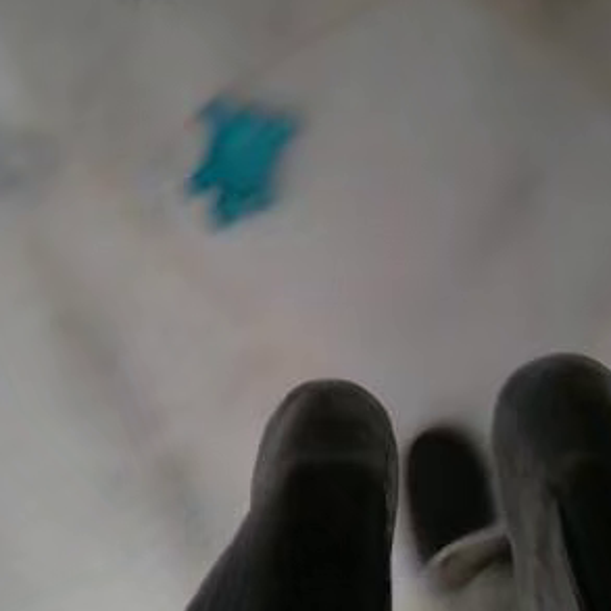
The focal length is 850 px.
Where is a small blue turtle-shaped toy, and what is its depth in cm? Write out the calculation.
Position in the image: (251, 136)
Edge pixels: (227, 226), (252, 106)
Size in pixels = √((252 - 227)² + (226 - 106)²) = 123 px
Actual size ≈ 9.2 cm
Depth = focal length · actual size / size in pixels = 850 · 9.2 / 123 = 63.6 cm
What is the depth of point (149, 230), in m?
0.65
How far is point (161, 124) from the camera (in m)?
0.66
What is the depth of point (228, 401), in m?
0.65
